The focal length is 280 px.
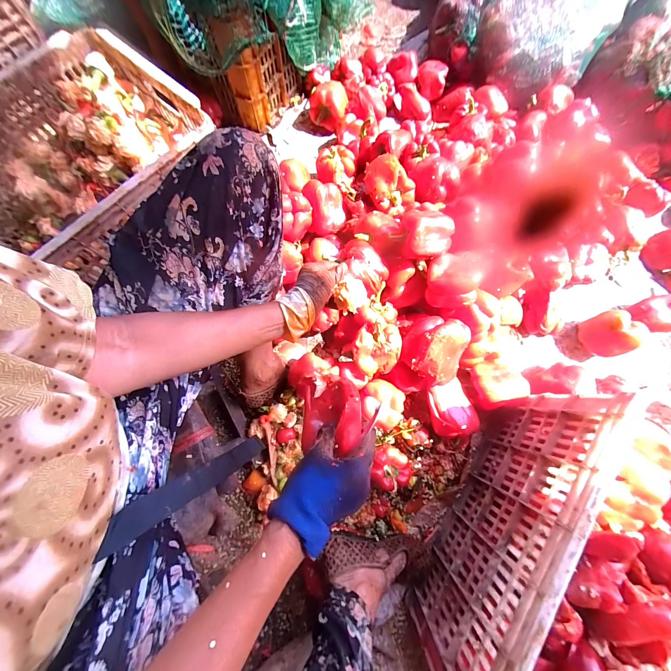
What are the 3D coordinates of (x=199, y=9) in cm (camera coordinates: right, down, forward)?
(-23.6, -56.6, 49.2)

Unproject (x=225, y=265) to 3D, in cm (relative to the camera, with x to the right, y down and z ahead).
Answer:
(-13.6, -8.7, 35.1)

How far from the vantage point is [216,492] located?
0.410m

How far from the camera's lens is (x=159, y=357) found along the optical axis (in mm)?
314

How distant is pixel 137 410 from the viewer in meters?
0.339

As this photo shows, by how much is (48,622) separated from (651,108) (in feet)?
4.309

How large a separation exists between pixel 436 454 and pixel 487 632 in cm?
27.2

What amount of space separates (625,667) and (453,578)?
0.209 m

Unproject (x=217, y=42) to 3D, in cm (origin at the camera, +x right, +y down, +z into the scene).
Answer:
(-23.7, -59.0, 57.1)

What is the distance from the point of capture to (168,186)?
324 mm

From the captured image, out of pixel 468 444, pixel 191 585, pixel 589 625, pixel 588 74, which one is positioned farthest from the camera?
pixel 588 74

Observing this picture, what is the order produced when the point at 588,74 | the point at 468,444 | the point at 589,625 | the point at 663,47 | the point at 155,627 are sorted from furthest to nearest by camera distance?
the point at 588,74 > the point at 663,47 > the point at 468,444 > the point at 589,625 > the point at 155,627

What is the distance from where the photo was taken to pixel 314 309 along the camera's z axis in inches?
15.51

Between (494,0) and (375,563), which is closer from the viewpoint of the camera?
(375,563)

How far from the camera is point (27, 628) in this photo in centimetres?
18.0

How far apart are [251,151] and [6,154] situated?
603 mm

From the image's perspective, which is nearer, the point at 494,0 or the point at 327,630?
the point at 327,630

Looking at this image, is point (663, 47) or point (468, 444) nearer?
point (468, 444)

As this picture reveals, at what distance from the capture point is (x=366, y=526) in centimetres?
58.3

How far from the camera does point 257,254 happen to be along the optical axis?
38.0 centimetres

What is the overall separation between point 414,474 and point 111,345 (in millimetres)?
579

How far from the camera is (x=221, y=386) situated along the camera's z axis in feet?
2.047

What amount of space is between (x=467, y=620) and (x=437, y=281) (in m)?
0.522
